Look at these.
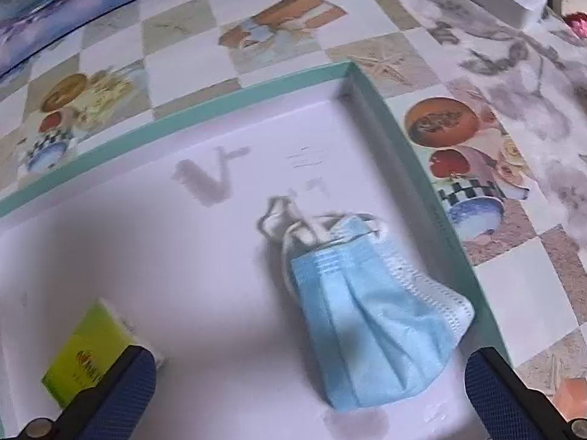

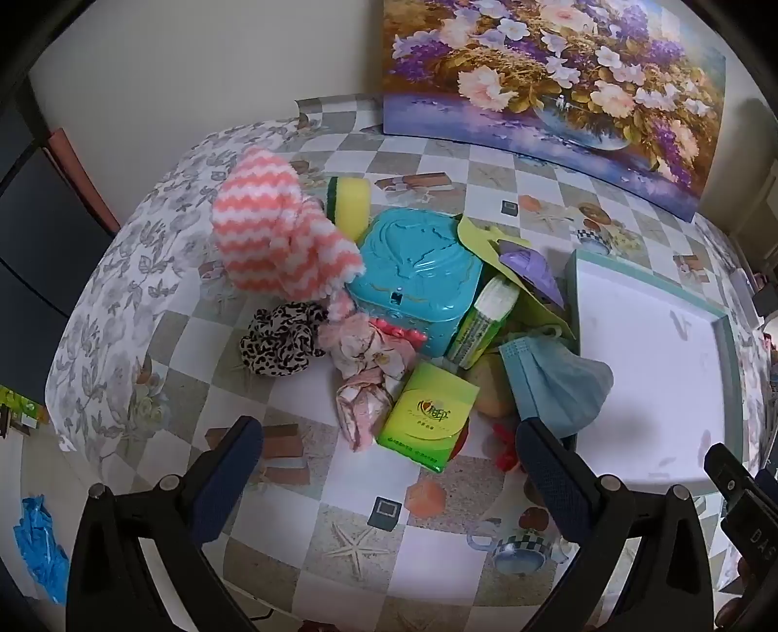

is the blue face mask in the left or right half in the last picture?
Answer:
right
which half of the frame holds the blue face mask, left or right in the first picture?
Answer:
right
